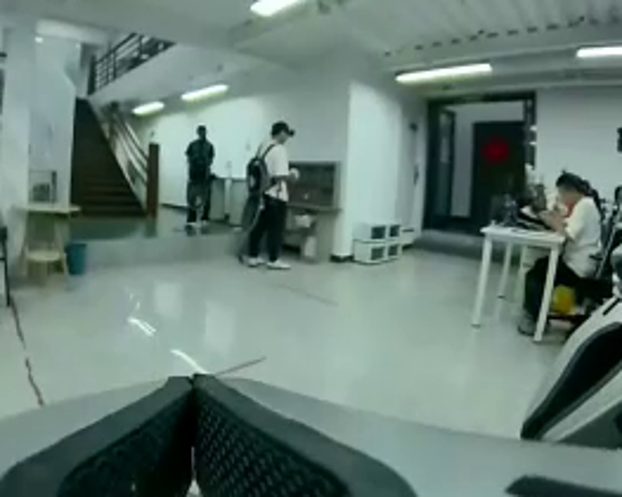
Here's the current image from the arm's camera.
The distance from the camera to pixel (405,301) is 3.4m.
Pixel (147,237) sits 3.4m from the camera.
Between pixel (237,365) and pixel (114,95), the one that comes first in depth is pixel (237,365).
Measured from the camera, pixel (374,136) is 4.9m away.
The estimated depth of pixel (81,133) from the camera is 4.4m.
In this image, the depth of pixel (232,143) is roughly 5.3m.
